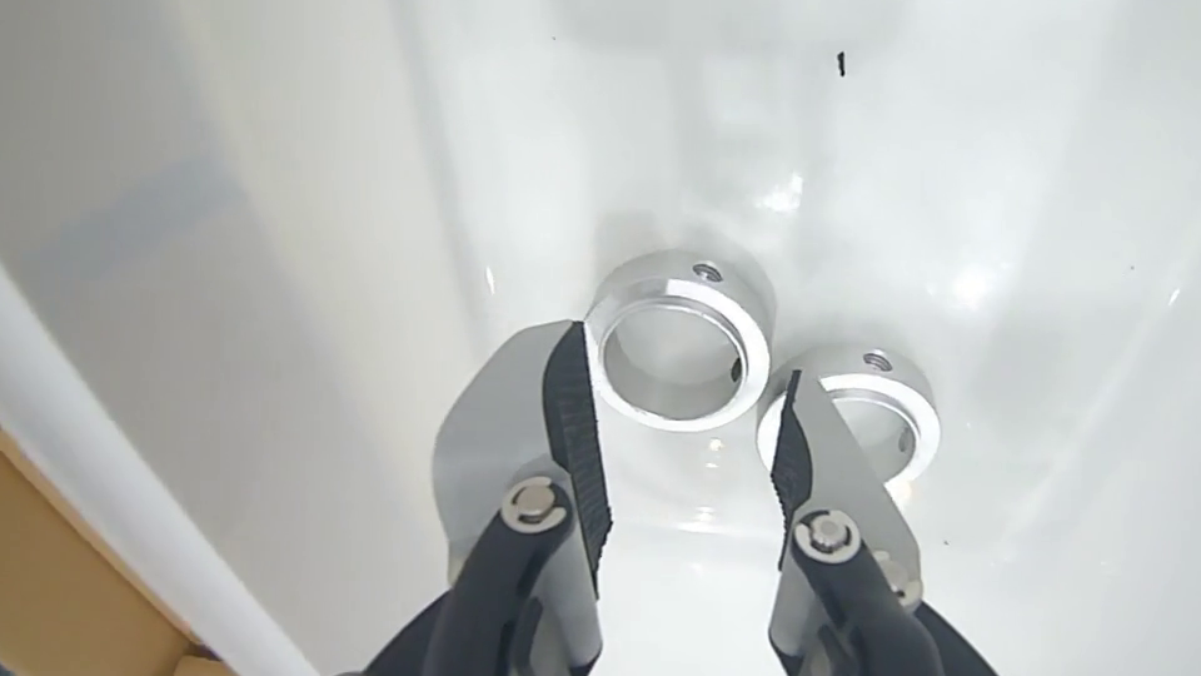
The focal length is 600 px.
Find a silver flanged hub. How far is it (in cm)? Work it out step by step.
Location: (681, 332)
Edge pixels: (678, 252), (678, 430)
Size in the image = 430 - 252 = 178 px
Real size ~ 4.6 cm
Depth = focal length * real size / size in the image = 600 * 4.6 / 178 = 15.5 cm
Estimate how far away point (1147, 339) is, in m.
0.15
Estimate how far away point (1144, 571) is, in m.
0.21
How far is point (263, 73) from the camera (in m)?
0.13
